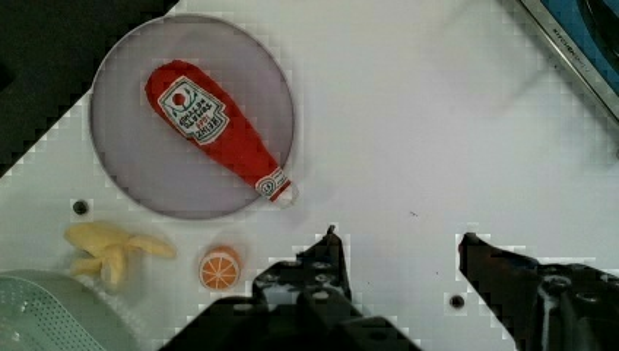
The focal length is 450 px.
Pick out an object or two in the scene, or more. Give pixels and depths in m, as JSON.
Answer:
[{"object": "plate", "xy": [132, 176], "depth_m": 0.544}, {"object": "ketchup", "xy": [219, 132], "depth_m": 0.493}]

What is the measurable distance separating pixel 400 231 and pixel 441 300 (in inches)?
3.80

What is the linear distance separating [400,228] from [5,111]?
124.1 cm

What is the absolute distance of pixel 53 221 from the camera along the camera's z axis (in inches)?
21.64

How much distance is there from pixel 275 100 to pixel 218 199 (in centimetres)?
13.9

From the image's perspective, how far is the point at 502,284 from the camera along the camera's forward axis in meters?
0.150

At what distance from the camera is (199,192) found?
0.549 m

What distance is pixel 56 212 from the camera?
0.550m

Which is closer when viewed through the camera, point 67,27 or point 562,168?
point 562,168

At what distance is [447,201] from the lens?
0.560m

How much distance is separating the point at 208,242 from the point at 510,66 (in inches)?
16.86

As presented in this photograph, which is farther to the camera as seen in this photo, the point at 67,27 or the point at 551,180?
the point at 67,27

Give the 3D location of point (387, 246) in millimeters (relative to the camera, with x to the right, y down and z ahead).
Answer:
(88, 93, 554)

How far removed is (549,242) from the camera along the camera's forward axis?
55.1 cm

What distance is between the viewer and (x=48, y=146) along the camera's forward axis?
21.72 inches

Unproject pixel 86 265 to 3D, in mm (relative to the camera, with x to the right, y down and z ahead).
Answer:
(-271, 112, 533)

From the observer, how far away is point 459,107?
0.560m
